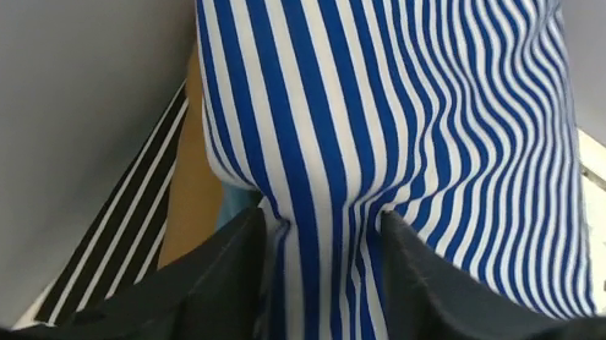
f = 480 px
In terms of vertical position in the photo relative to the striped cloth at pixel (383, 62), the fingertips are further down.
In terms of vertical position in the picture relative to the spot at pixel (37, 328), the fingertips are further up.
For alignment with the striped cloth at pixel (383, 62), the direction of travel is right.
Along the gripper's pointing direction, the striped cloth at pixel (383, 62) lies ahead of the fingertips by 3.1 cm.
